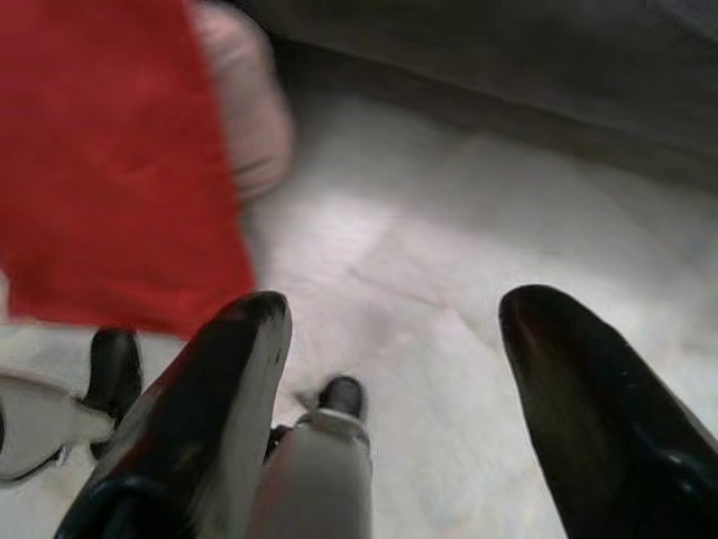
In this image, the depth of the surface at (485, 522) is roughly 572 mm.
The actual distance between the surface at (631, 349) and the surface at (623, 311) is close to 620 mm.
In the depth comparison of the surface at (623, 311) and the surface at (631, 349), the closer one is the surface at (631, 349).
In camera coordinates, the surface at (472, 450) has a depth of 583 mm.
